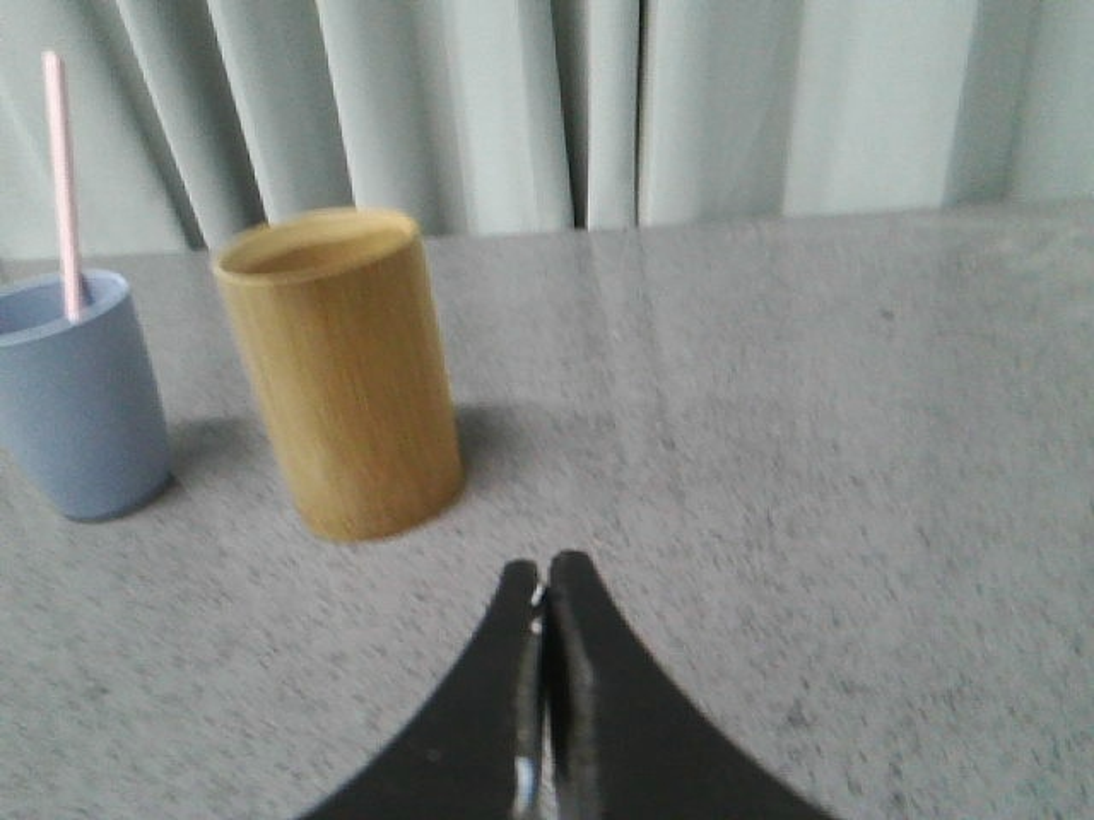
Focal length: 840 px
Q: Swinging the camera right or left: which one points it more away from the blue cup?
A: Right.
Q: Would a gripper starting at the left edge of the image have more or less risk of hitting the blue cup than one at the right edge?
A: More.
